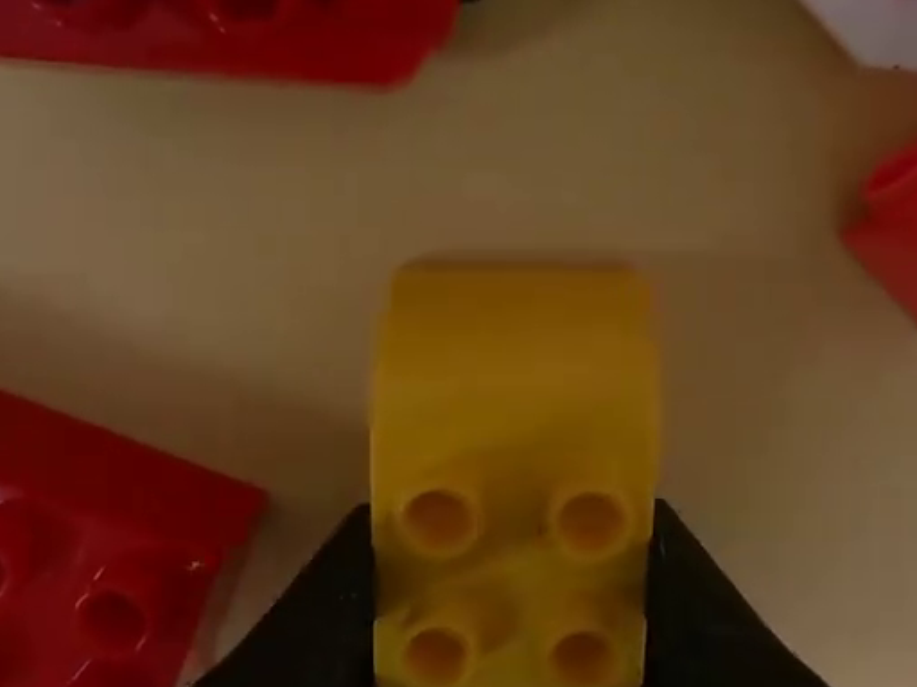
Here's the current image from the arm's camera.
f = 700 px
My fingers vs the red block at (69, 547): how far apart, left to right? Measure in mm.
About 51 millimetres to the left.
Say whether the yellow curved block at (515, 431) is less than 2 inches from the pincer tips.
Yes.
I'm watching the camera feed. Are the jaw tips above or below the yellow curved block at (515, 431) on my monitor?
The jaw tips appear below the yellow curved block at (515, 431) in the photo.
